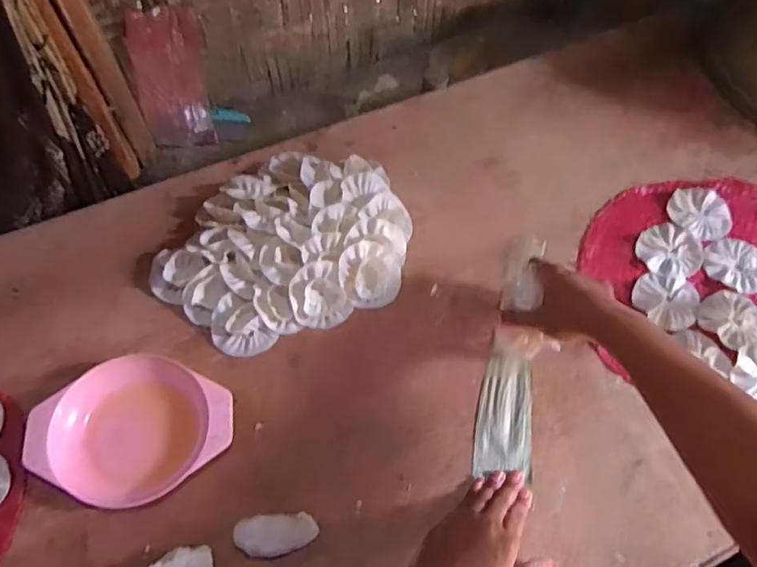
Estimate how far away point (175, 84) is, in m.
0.763
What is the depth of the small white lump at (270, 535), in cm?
52.4
